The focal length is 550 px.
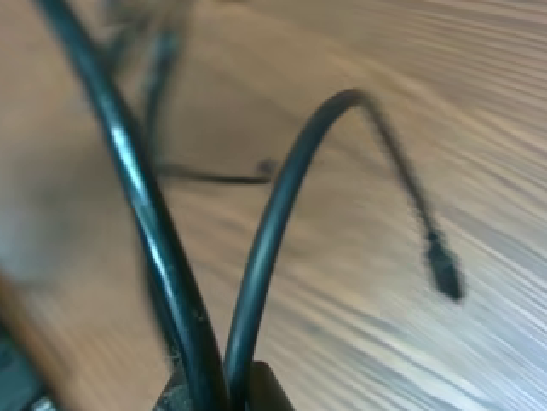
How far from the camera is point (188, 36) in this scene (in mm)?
554

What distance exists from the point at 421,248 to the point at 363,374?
0.303 feet

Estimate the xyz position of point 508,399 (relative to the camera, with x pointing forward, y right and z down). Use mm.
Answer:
(329, 134, 111)

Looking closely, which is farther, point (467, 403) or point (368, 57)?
point (368, 57)

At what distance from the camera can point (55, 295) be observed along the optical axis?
474 millimetres

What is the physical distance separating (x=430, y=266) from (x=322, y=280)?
7.3cm

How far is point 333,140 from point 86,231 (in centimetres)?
23.4

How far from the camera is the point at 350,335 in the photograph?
37.5 centimetres

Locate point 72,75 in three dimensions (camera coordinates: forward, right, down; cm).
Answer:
(59.5, -22.3, -14.3)

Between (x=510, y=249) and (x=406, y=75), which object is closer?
(x=510, y=249)

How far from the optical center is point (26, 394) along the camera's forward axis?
16.25 inches

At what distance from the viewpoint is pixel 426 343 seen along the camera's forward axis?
356 millimetres

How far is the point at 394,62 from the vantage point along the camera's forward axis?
1.487ft

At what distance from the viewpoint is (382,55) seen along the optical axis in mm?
461

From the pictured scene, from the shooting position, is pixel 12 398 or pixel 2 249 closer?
pixel 12 398

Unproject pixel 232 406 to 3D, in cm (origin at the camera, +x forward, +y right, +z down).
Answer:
(7.9, -0.6, 2.8)

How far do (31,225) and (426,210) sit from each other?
0.36m

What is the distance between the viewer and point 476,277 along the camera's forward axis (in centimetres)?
36.3

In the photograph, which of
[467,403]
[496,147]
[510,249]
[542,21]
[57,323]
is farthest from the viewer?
[57,323]

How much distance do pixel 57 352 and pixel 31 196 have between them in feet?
0.55

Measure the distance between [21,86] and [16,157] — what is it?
10.4 cm

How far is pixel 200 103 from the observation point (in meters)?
0.51

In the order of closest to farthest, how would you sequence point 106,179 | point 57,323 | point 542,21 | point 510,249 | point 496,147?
point 510,249 → point 496,147 → point 542,21 → point 57,323 → point 106,179
